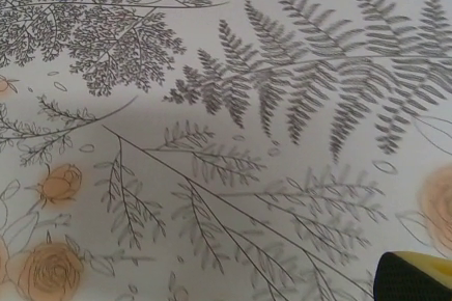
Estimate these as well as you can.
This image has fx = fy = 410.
forward distance from the fingertips along the gripper's axis to the paper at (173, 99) ... 12 cm
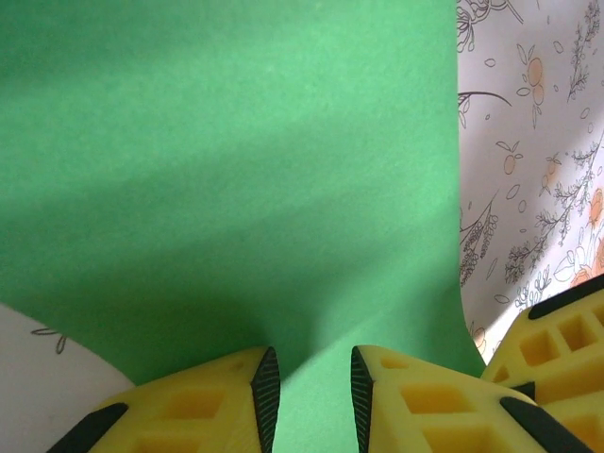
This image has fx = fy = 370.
forward distance from the fingertips along the gripper's axis to the paper at (531, 101) ... 10 cm
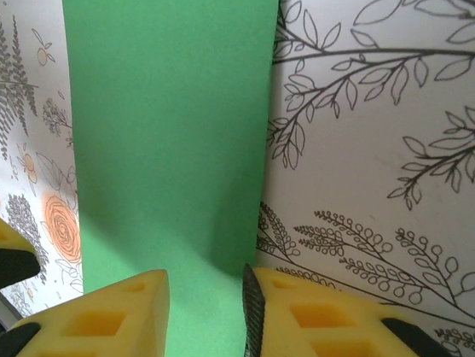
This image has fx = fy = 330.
forward distance from the fingertips along the gripper's axis to the green sheet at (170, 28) ... 4 cm
